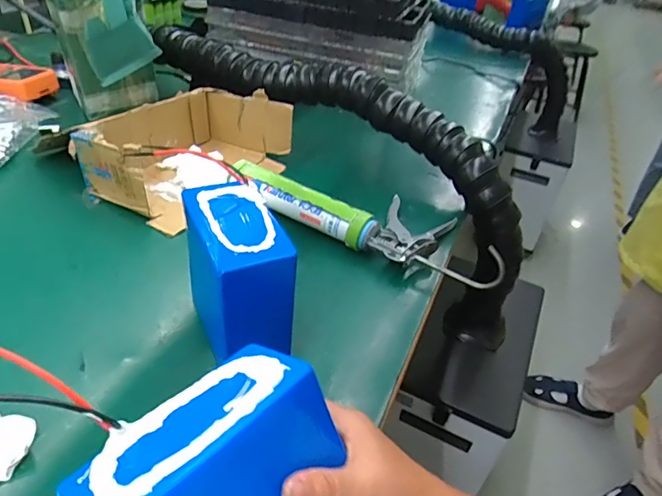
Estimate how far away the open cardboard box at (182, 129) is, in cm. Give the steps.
Opposite edges: (84, 178), (294, 109)
Actual size ≈ 35.0 cm
Size in the image = √((294 − 84)² + (178 − 109)²) = 221 px
Focal length ≈ 480 px
Distance = focal length × actual size / size in the image = 480 × 35.0 / 221 = 76.0 cm
